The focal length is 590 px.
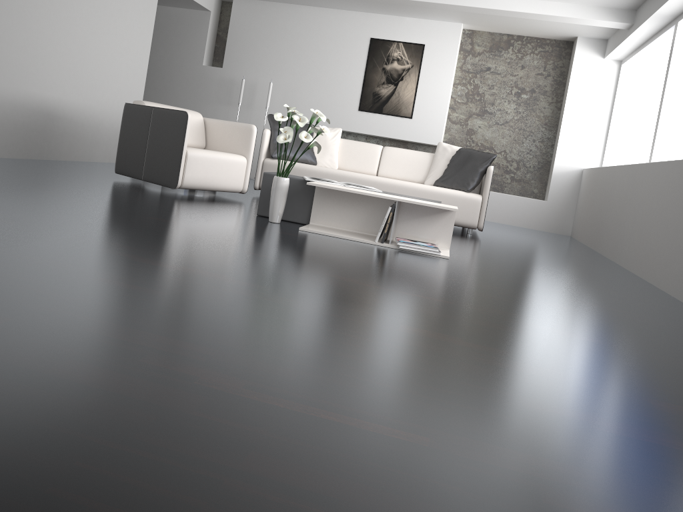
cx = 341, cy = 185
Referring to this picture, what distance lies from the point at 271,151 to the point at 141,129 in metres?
1.33

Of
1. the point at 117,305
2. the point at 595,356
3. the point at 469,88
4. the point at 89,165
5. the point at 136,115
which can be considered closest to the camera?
the point at 117,305

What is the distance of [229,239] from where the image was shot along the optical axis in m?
3.00

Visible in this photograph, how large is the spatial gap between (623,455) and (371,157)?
5005mm

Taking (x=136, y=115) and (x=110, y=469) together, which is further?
(x=136, y=115)

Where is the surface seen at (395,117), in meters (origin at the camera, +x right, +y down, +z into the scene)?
(0.72, -0.93, 7.92)

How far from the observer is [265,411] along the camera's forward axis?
1.15 metres

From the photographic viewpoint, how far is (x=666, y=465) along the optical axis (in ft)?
3.97

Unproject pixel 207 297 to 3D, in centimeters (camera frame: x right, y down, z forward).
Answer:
(-43, 36, 187)

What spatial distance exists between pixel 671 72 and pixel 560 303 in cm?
350

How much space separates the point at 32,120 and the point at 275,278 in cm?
423

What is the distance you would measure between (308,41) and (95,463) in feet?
25.2

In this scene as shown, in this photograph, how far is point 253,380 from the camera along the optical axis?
1.29 metres

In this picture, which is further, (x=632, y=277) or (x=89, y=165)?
(x=89, y=165)

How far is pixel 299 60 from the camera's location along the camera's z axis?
8.20 meters

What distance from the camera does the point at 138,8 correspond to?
677cm

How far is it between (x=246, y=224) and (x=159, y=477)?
2.81 metres

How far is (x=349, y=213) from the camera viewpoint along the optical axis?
4015 millimetres

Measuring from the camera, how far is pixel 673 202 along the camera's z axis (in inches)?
155

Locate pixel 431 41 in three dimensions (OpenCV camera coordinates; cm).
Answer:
(119, -191, 781)

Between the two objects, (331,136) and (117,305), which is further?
(331,136)

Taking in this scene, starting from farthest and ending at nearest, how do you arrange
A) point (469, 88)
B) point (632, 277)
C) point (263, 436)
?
point (469, 88)
point (632, 277)
point (263, 436)

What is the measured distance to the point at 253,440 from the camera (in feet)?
3.37
